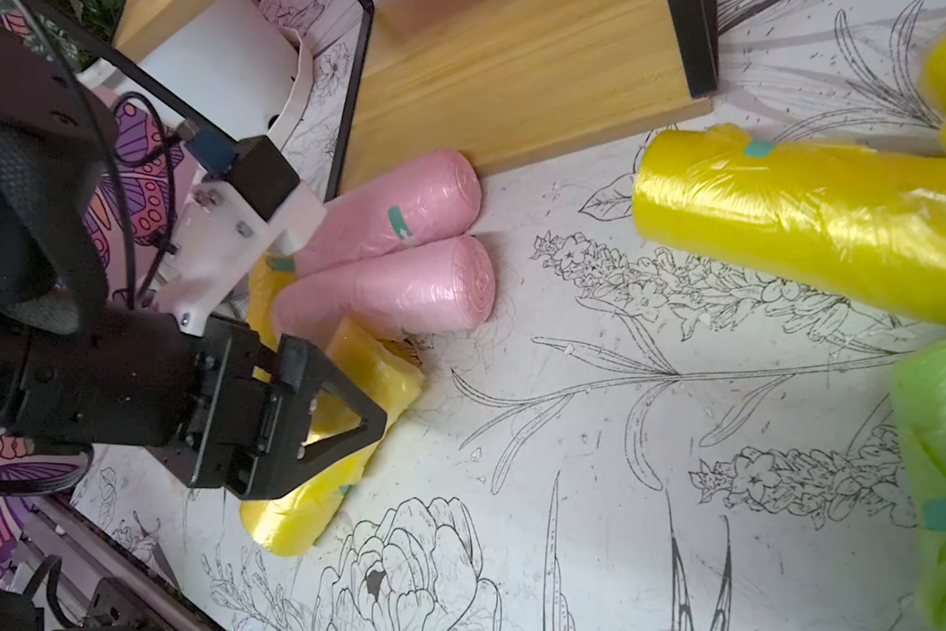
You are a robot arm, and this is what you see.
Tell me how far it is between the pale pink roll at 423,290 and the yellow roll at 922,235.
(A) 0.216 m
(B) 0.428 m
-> (A)
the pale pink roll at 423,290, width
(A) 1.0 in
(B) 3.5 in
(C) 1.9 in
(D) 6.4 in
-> (C)
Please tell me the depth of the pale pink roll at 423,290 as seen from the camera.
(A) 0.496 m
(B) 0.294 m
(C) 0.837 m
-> (B)
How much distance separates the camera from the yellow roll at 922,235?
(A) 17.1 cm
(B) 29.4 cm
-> (A)
